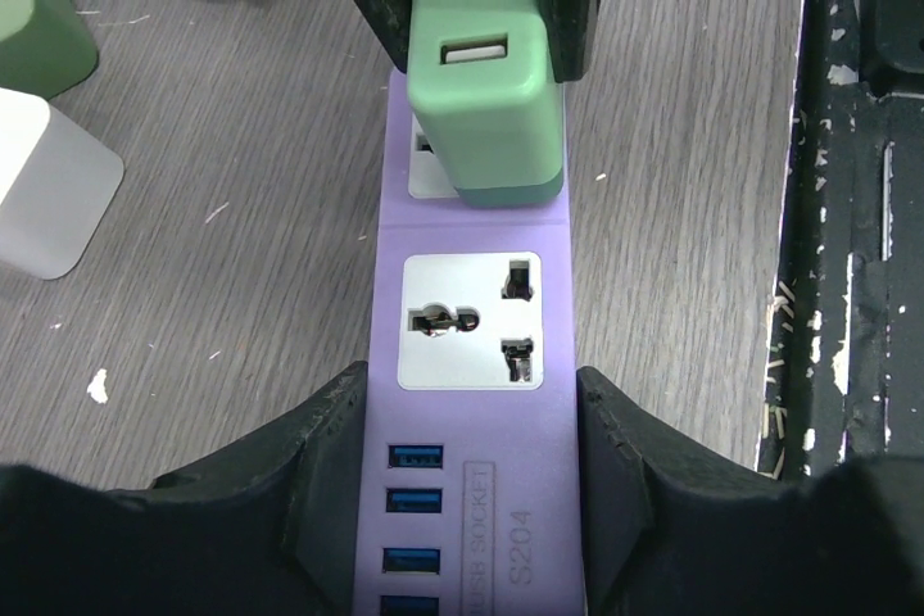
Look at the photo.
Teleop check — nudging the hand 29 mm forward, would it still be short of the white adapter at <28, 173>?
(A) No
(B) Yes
B
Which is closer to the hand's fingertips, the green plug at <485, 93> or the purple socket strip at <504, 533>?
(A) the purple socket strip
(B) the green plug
A
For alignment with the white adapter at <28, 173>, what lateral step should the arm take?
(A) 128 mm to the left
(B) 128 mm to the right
A
